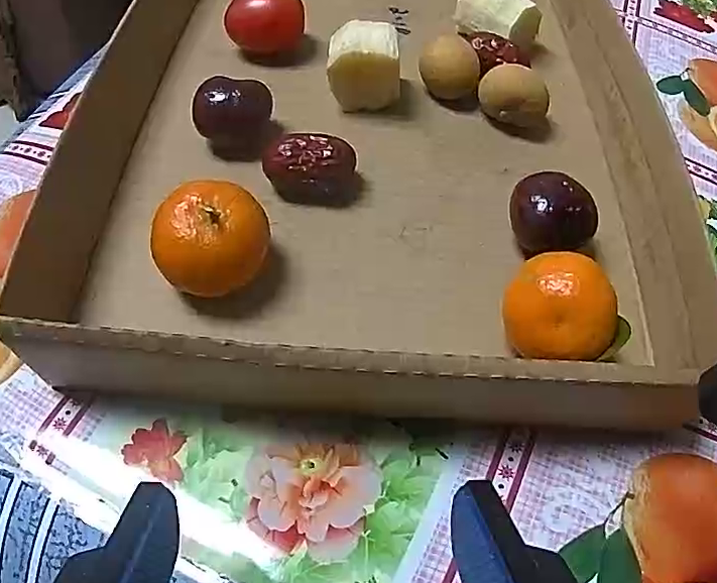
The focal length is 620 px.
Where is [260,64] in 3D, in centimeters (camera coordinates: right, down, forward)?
(-4.2, -10.2, 26.3)

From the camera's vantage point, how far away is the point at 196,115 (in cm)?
21.7

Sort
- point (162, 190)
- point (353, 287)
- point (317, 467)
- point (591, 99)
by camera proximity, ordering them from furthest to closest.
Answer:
point (591, 99)
point (162, 190)
point (353, 287)
point (317, 467)

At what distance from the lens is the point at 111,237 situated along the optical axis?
20.7 cm

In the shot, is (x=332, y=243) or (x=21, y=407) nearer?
(x=21, y=407)

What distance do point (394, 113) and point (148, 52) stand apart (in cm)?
11.0

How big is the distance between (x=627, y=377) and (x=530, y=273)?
42 millimetres

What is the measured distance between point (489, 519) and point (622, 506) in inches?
3.30

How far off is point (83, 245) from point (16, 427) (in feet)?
0.213

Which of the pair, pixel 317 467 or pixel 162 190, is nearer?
pixel 317 467

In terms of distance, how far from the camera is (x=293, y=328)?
18.9cm

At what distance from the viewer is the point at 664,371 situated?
0.475ft

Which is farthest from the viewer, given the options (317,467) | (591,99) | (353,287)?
(591,99)

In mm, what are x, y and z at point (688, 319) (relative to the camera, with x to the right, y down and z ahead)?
(104, 7, 175)

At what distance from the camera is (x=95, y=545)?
15.0 cm

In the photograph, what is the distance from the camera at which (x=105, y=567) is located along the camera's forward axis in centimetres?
8.1

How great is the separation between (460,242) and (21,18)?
1.483 m

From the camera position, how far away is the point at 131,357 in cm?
14.8

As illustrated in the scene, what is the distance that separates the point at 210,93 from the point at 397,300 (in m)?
0.102

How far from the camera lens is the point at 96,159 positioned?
20.5cm

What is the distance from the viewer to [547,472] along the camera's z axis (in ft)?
0.552

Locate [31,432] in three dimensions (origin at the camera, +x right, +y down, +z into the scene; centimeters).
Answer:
(-9.9, 4.2, 16.7)

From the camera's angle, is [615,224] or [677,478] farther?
[615,224]
